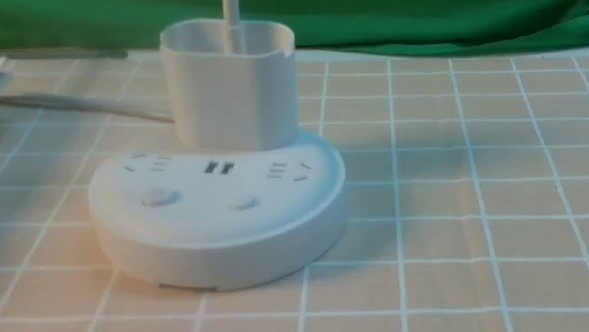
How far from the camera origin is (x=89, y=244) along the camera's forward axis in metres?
0.438

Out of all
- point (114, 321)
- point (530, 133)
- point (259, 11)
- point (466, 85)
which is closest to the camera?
point (114, 321)

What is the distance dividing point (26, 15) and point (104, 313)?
35.2 cm

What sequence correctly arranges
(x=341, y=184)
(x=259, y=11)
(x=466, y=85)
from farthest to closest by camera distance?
(x=259, y=11) → (x=466, y=85) → (x=341, y=184)

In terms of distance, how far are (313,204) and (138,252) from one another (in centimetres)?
8.8

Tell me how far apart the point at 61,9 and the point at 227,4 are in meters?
0.276

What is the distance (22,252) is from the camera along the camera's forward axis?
17.24 inches

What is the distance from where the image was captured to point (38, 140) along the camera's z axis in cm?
54.8

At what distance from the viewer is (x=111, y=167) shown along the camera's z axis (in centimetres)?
45.1

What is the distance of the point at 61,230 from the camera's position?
17.81 inches

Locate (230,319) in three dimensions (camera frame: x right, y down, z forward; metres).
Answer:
(-0.030, 0.072, 0.377)

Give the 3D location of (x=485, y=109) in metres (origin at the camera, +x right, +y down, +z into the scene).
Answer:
(0.133, -0.040, 0.547)

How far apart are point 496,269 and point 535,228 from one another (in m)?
0.044

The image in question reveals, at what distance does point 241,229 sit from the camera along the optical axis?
15.39 inches

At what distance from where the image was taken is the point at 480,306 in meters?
0.369

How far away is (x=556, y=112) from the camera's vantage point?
0.535m

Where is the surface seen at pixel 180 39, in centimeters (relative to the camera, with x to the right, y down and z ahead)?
(-6.1, -6.8, 45.3)

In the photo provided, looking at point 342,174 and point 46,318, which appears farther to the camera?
point 342,174

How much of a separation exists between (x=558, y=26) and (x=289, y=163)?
30.8 centimetres

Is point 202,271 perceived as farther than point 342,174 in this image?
No

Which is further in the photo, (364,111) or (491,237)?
(364,111)

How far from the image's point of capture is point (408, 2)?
64.4 cm

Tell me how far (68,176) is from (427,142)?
0.222 m
